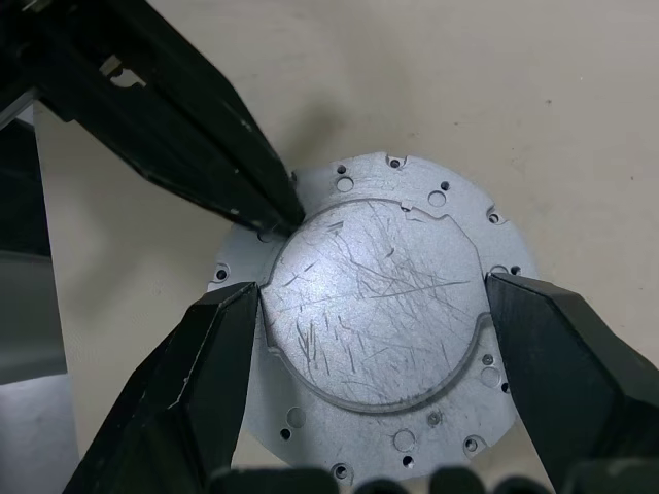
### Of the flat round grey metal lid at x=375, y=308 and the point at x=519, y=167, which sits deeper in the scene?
It would be the point at x=519, y=167.

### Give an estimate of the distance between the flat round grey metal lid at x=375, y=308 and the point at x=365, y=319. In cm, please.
roughly 0.4 centimeters

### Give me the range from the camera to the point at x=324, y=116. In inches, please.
Looks like 6.3 inches.

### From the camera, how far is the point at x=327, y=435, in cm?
Its depth is about 9.4 centimeters.

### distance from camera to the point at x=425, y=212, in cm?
The camera is 10.5 centimeters from the point at x=425, y=212.

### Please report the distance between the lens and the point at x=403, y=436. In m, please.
0.092 meters.

